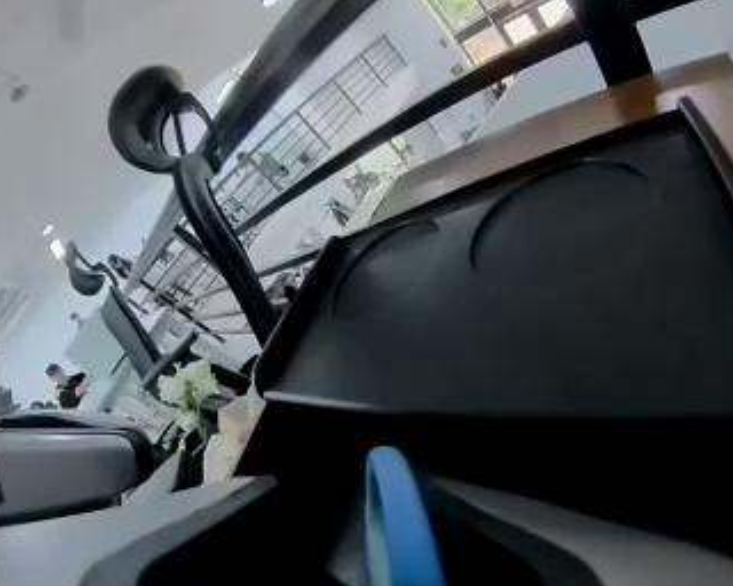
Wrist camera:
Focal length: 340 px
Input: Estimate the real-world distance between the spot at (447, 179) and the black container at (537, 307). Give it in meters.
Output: 0.30 metres
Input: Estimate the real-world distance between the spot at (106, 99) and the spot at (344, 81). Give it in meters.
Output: 4.08 metres
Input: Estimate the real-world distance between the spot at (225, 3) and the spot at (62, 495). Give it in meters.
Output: 6.44 metres
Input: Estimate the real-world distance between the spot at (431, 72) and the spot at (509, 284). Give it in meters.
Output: 7.95 metres
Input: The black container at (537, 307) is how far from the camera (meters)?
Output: 0.12 metres
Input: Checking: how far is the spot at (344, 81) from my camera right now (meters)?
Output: 5.98 metres
